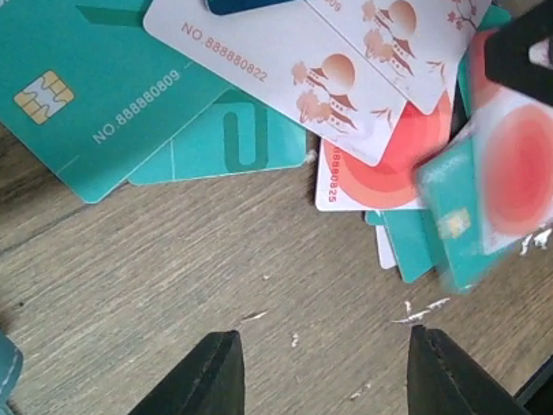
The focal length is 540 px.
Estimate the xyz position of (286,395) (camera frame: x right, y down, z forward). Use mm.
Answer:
(4, 62, 184)

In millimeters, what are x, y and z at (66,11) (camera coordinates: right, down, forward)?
(-49, -46, 127)

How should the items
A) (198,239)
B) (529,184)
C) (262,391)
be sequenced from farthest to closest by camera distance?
(529,184), (262,391), (198,239)

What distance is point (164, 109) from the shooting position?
0.14 metres

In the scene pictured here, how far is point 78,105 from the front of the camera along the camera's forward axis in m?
0.13

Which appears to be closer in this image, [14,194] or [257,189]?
[14,194]

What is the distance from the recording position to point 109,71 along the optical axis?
134mm

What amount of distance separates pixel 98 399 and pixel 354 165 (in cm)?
10.0

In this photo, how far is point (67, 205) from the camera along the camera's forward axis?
138mm

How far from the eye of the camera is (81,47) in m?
0.13

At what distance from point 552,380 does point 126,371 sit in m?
0.23

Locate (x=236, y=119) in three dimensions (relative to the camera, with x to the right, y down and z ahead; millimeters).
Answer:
(-11, -25, 152)

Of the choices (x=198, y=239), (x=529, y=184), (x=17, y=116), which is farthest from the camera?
(x=529, y=184)

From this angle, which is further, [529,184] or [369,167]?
[529,184]

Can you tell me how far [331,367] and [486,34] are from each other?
5.18 inches

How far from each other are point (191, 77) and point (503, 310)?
16.9cm

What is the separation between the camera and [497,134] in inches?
7.57

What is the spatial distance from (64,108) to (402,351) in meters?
0.15

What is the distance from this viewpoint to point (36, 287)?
140 mm

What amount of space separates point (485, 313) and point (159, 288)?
0.14 meters

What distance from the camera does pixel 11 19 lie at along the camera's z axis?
122 mm

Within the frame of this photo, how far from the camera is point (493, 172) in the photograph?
19.6cm
